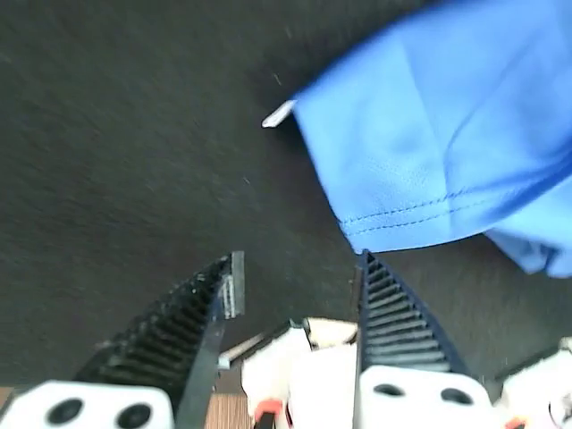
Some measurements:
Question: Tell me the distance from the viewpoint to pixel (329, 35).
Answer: 198 mm

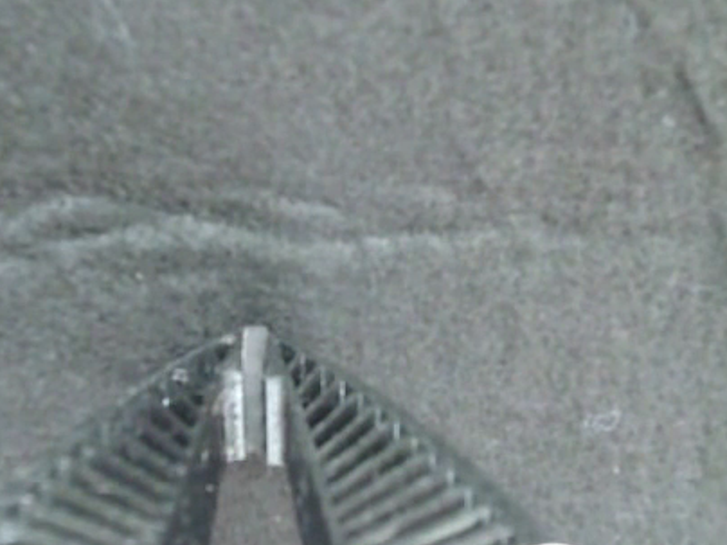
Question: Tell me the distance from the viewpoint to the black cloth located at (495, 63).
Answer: 146 mm

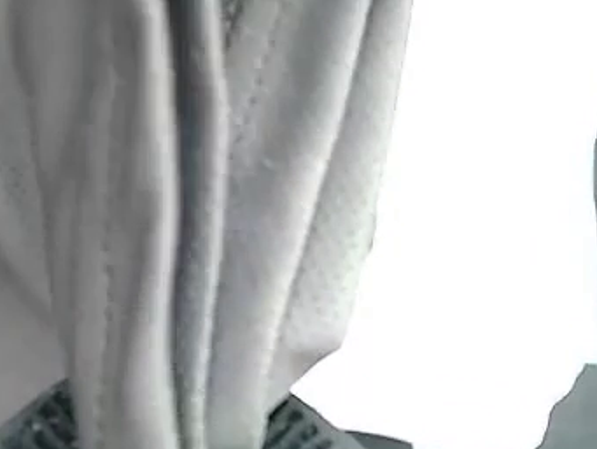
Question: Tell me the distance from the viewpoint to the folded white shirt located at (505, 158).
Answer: 242 mm

